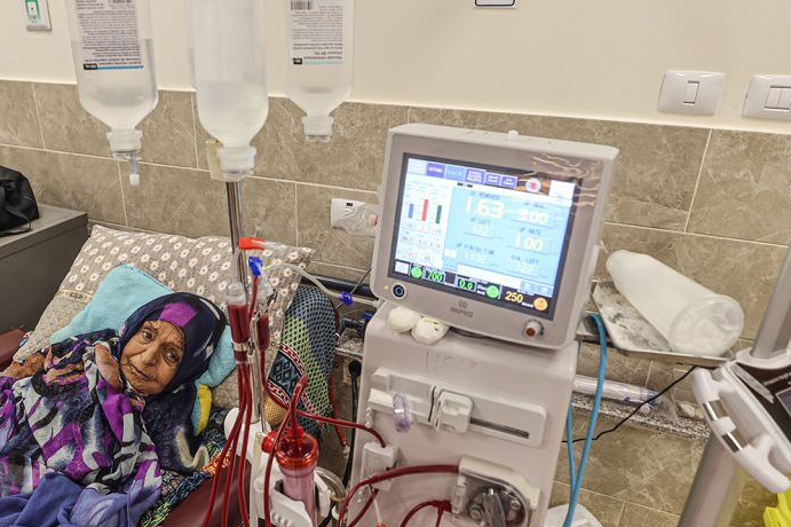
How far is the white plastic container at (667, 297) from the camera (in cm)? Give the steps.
Edge pixels: (606, 266), (740, 336)
Actual span ~ 23.8 cm
Span in the image = sqrt((740 - 606)**2 + (336 - 266)**2) = 151 px
Focal length ~ 600 px
Depth = focal length * actual span / span in the image = 600 * 23.8 / 151 = 94.6 cm
